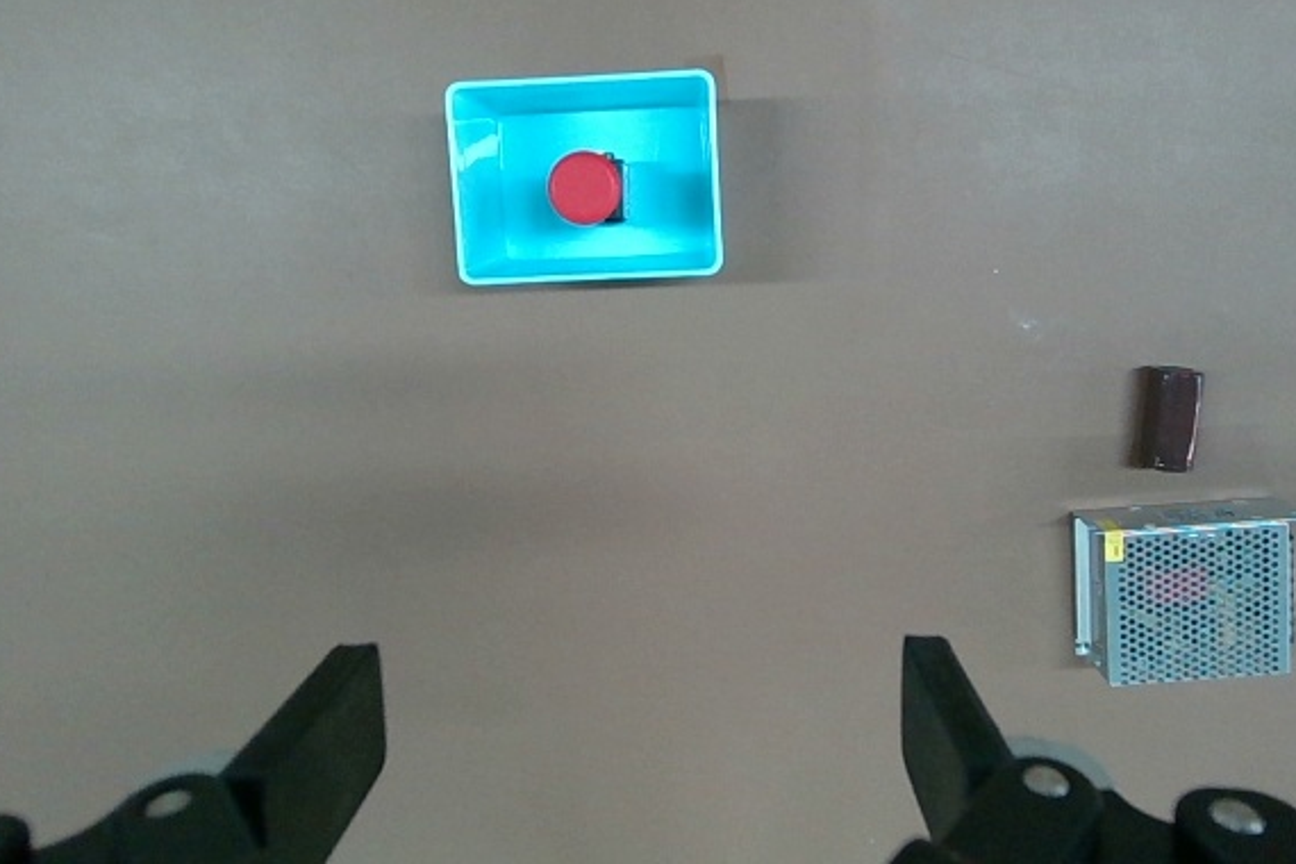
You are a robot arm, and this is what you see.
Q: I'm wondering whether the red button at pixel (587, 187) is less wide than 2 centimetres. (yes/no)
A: no
